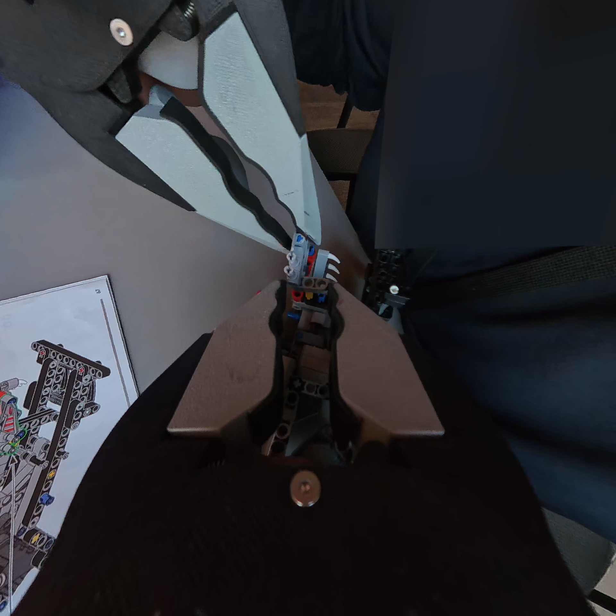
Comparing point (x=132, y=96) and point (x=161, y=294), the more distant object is point (x=161, y=294).
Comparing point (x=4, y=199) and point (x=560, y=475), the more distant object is point (x=4, y=199).
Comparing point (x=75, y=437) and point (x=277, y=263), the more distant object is point (x=277, y=263).
